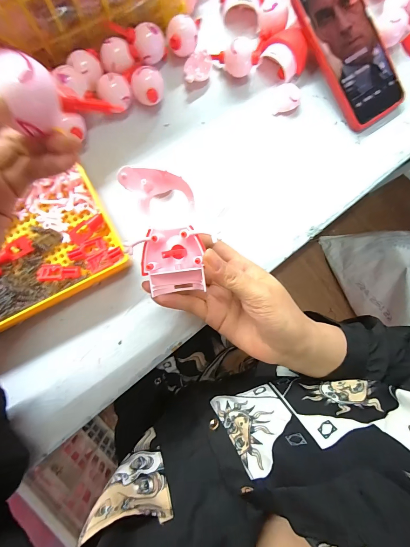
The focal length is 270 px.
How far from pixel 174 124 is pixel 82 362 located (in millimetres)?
279

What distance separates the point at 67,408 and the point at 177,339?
5.14 inches

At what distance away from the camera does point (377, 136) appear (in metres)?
0.321

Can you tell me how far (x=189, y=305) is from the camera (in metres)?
0.239

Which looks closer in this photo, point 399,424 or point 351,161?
point 399,424

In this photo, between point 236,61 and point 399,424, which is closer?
point 399,424

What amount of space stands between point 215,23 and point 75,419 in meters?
0.476

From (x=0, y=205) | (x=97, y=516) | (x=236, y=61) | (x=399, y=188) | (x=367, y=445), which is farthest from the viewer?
(x=399, y=188)

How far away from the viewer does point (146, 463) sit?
10.56 inches

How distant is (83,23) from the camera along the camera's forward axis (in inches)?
10.76

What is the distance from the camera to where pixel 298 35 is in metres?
0.296

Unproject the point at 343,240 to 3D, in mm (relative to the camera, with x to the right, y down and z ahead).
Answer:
(525, -125, 1019)

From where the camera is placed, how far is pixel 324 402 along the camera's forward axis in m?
0.236

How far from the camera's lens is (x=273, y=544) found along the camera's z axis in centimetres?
16.8

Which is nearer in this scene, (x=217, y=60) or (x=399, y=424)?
(x=399, y=424)

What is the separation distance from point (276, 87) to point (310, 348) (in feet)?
0.966

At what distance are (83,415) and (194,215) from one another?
23.7 cm

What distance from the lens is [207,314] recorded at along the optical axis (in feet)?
0.800

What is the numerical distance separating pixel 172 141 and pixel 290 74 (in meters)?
0.156

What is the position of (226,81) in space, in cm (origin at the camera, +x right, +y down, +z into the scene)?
(2.6, -22.9, 31.9)

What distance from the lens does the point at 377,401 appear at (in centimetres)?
22.4

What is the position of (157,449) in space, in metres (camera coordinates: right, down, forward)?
(-0.050, 0.185, 0.282)

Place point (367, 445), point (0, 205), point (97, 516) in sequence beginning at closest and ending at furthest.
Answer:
point (0, 205)
point (367, 445)
point (97, 516)
